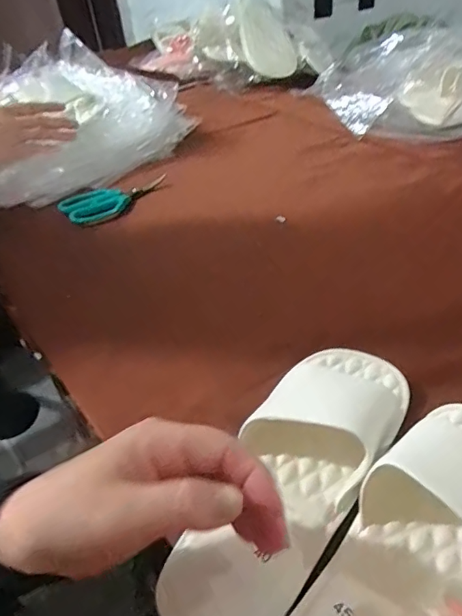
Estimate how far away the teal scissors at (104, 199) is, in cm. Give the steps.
Edge pixels: (56, 205), (163, 181)
True size across the line of sight ≈ 15.3 cm
Size in the image = √((163 - 56)² + (205 - 181)²) = 110 px
Focal length ≈ 480 px
Depth = focal length × true size / size in the image = 480 × 15.3 / 110 = 66.8 cm
